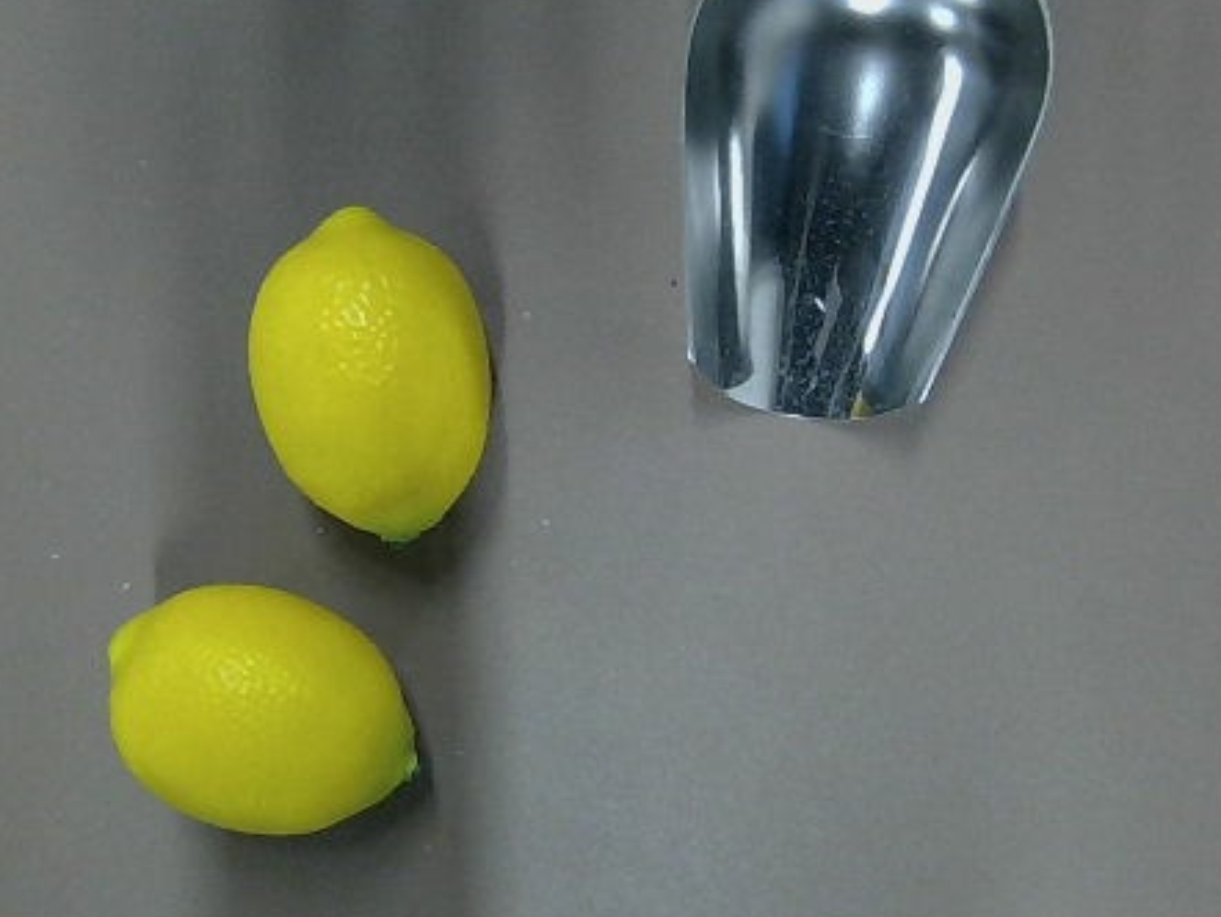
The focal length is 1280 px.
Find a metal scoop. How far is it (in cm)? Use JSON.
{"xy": [871, 40], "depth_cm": 34.3}
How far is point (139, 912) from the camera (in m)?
0.423
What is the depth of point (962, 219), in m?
0.360
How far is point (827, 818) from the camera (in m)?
0.410
